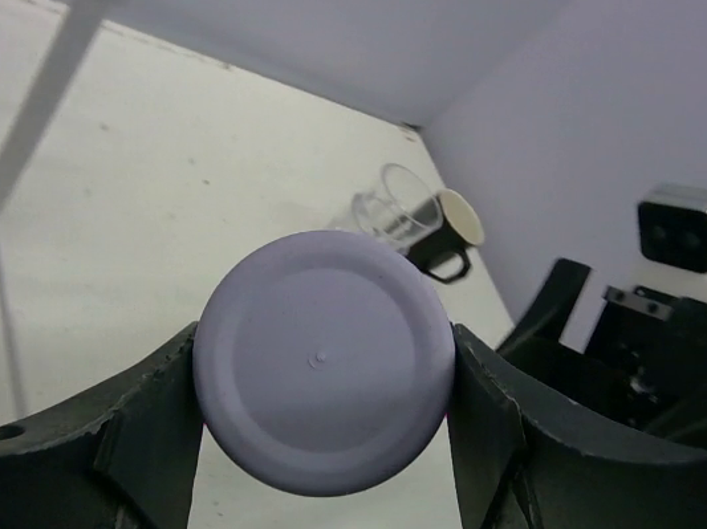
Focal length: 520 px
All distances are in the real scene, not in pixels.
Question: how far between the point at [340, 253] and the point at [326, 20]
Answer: Approximately 69.2 cm.

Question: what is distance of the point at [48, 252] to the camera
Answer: Approximately 38.8 cm.

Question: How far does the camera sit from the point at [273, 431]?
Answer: Approximately 11.9 cm.

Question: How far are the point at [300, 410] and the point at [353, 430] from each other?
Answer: Approximately 1.3 cm.

